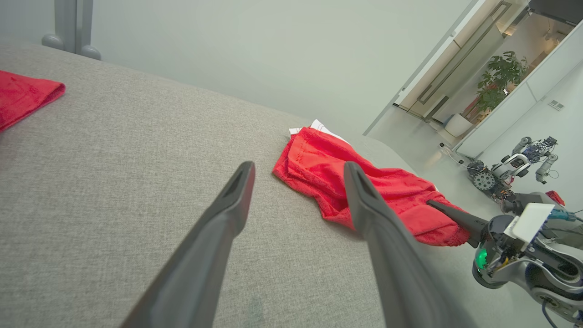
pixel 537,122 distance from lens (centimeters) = 255
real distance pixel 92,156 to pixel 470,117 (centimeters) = 486
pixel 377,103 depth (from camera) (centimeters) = 85
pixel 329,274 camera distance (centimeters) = 21
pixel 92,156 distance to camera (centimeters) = 17
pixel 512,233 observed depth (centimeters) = 23
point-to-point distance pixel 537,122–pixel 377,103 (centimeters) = 317
